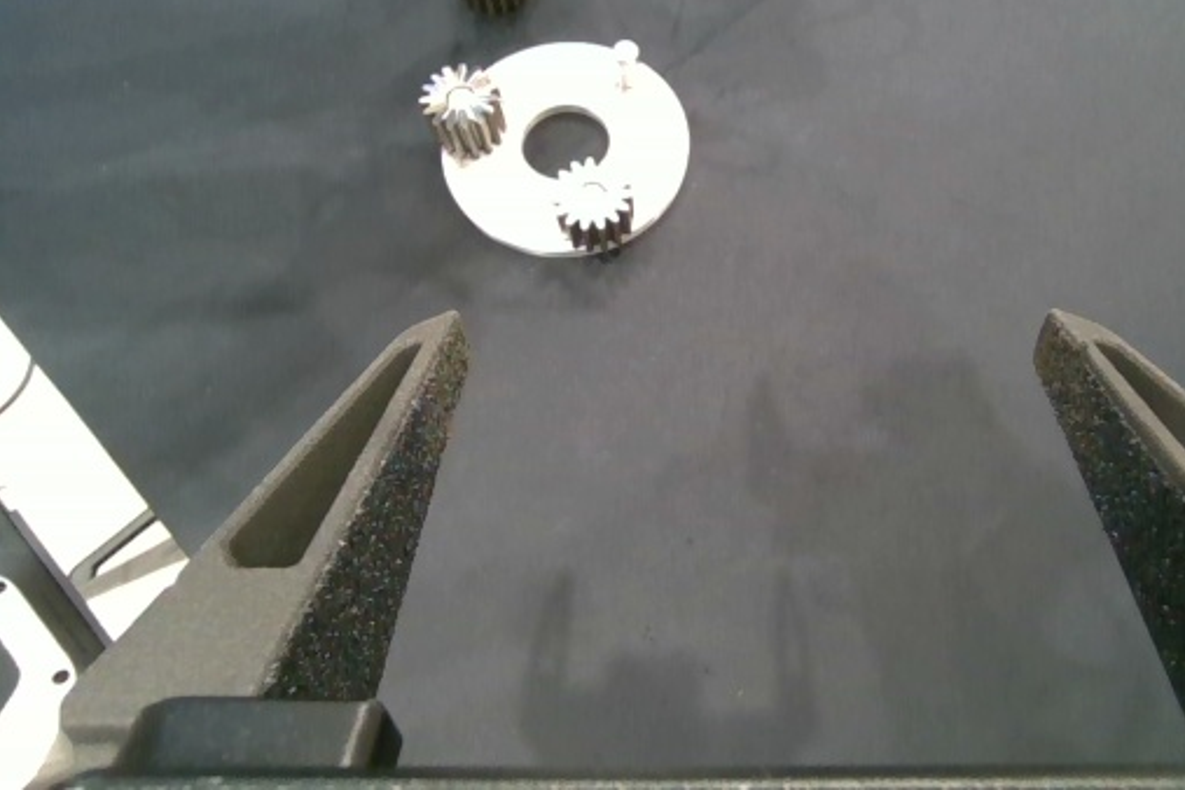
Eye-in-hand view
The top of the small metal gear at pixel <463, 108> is 3.9 cm above the table.
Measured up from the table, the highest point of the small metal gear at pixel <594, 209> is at 3.0 cm.
